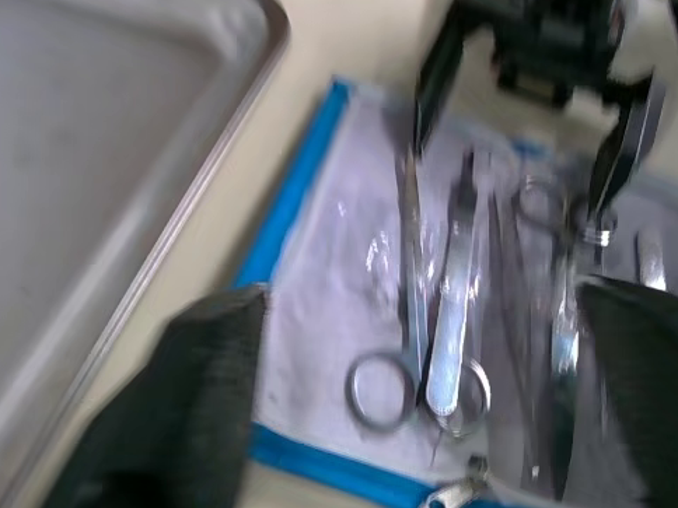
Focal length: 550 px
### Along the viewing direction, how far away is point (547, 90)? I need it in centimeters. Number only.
26.3

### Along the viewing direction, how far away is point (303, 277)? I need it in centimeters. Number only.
19.8

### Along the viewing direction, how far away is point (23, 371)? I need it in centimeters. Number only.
17.6

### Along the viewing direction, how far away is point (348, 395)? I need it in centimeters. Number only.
17.4

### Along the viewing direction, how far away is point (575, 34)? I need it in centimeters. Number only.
23.3

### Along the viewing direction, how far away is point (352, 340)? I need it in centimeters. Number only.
18.5

